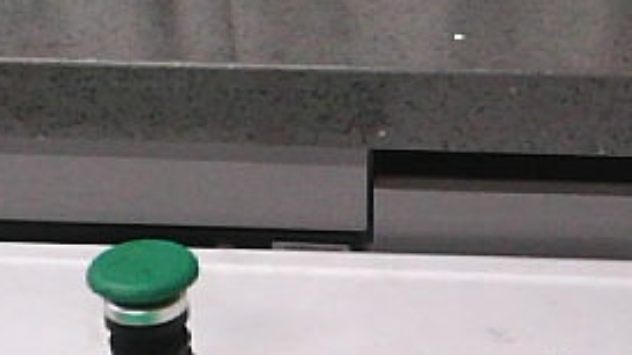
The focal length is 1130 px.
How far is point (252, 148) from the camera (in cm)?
54.6
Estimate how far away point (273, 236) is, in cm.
57.1
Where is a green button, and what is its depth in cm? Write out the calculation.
Location: (148, 270)
Opposite edges: (88, 273), (197, 273)
Size in the image = 197 - 88 = 109 px
True size ≈ 3.6 cm
Depth = focal length × true size / size in the image = 1130 × 3.6 / 109 = 37.3 cm
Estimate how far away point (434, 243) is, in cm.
56.4
